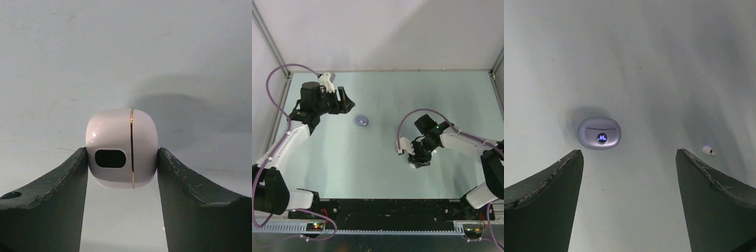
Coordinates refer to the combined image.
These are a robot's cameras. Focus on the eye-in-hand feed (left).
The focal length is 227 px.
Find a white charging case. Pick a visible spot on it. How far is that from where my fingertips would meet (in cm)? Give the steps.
Where the fingertips would meet: pixel (123, 153), depth ≈ 14.9 cm
White charging case: pixel (122, 148), depth ≈ 13.3 cm
Forward = object depth − fingertip depth = 13.3 − 14.9 = -1.6 cm
Right of the fingertips ≈ -0.1 cm
Down from the fingertips ≈ -0.5 cm
Distance = √(forward² + right² + down²) = √((-1.6)² + (-0.1)² + (-0.5)²) = 1.7 cm
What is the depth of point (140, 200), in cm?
19.1
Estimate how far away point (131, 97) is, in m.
0.161
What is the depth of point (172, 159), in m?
0.121
